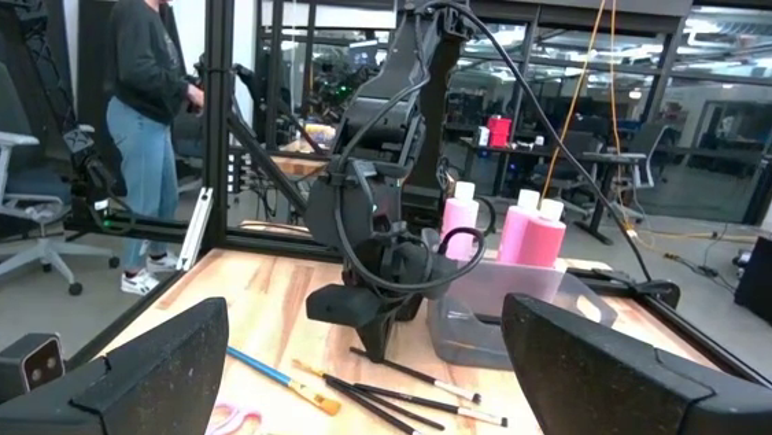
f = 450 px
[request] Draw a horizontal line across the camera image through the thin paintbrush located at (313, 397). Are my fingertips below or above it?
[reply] above
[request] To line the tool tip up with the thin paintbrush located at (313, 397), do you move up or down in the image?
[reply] down
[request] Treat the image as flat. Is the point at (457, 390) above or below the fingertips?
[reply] below
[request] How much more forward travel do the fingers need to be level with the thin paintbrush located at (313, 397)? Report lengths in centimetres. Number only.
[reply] 25.7
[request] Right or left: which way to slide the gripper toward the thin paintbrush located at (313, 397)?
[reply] left
